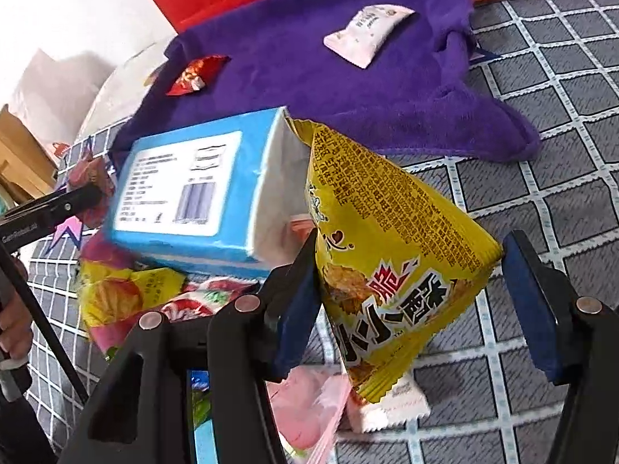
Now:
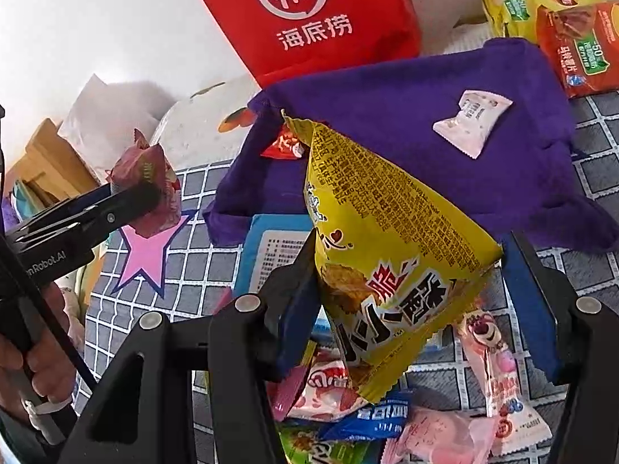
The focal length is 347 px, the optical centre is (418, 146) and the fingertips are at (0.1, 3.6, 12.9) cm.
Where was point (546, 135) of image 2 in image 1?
[440, 31]
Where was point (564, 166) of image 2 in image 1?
[458, 60]
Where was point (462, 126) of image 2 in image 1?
[351, 35]
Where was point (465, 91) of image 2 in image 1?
[366, 6]
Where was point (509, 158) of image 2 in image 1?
[401, 65]
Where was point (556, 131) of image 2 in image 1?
[448, 23]
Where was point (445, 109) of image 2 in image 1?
[339, 24]
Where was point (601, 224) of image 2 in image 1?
[511, 127]
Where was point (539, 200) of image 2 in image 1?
[428, 103]
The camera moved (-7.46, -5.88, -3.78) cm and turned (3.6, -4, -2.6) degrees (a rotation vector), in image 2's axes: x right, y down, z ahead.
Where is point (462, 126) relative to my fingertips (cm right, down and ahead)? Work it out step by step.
In image 1: (351, 35)
Lens distortion: small
Corrected for the turn = (351, 35) rotated by (-3.6, 4, 2.6) degrees = (381, 57)
Parallax in x = 381 − 462 = -81 px
Pixels from centre = 381 − 418 = -37 px
Depth = (focal length × move right − pixels from centre × move ahead) / parallax = (347 × (-7.46) − (-37) × (-3.78)) / (-81) = (-2588.62 − 139.86) / (-81) = -2728.48 / (-81) = 33.7 cm
Right of the camera = (x − centre x) × depth / focal length = (462 − 418) × 33.7 / 347 = 4.3 cm
Down from the camera = (y − centre y) × depth / focal length = (126 − 146) × 33.7 / 347 = -1.9 cm
From the fingertips = (right, down, depth) − fingertips = (4.3, -1.9, 33.7) − (0.1, 3.6, 12.9) = (4.2, -5.5, 20.8) cm
If I closed now, would that point be between the fingertips? no
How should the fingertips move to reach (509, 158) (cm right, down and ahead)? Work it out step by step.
In image 1: (401, 65)
Lens distortion: small
Corrected for the turn = (401, 65) rotated by (-3.6, 4, 2.6) degrees = (428, 88)
Parallax in x = 428 − 509 = -81 px
Pixels from centre = 428 − 418 = 10 px
Depth = (focal length × move right − pixels from centre × move ahead) / parallax = (347 × (-7.46) − 10 × (-3.78)) / (-81) = (-2588.62 − (-37.8)) / (-81) = -2550.82 / (-81) = 31.5 cm
Right of the camera ≈ 8.5 cm
Down from the camera ≈ 1.1 cm
From the fingertips = (right, down, depth) − fingertips = (8.5, 1.1, 31.5) − (0.1, 3.6, 12.9) = (8.4, -2.5, 18.6) cm
If I closed now, would that point be between the fingertips? no
